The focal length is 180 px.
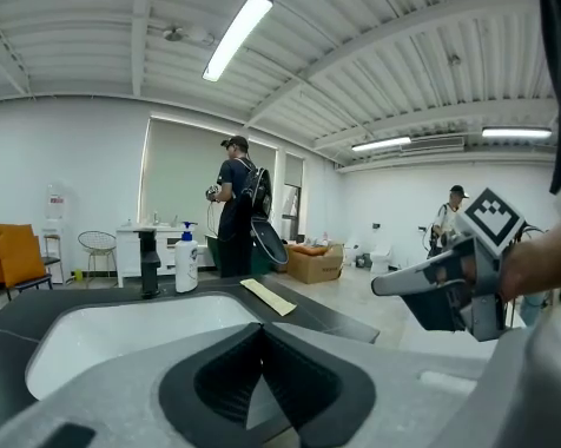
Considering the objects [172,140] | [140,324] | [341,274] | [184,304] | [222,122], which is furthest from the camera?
[341,274]

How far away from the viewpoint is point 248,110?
293.9 centimetres

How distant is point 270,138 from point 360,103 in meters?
1.895

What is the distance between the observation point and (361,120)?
119.60 inches

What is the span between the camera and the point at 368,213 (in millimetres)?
4521

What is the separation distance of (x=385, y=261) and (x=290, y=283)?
2.418 meters

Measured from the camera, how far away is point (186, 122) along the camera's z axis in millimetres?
2561

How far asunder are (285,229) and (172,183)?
2660mm

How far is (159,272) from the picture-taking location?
2.011 metres

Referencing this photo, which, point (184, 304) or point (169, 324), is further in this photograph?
point (184, 304)

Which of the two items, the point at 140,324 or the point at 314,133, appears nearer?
the point at 140,324

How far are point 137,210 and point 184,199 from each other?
765 millimetres

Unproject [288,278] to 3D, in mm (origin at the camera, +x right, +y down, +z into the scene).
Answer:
(136, 904, 2854)

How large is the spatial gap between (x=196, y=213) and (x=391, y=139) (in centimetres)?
373.6

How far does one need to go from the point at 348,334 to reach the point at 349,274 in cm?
345.0

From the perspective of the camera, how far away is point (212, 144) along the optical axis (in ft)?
9.672

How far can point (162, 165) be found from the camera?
2412 mm

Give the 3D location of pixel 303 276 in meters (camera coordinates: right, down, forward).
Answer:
(0.375, 0.832, 2.758)

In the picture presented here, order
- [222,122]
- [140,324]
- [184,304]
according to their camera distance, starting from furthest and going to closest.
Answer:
[222,122] → [184,304] → [140,324]

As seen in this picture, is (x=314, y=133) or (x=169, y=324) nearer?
(x=169, y=324)

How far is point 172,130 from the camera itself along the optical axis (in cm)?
246.8

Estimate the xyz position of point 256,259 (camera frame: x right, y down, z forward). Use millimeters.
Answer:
(-384, 578, 2788)

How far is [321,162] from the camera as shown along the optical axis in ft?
15.282
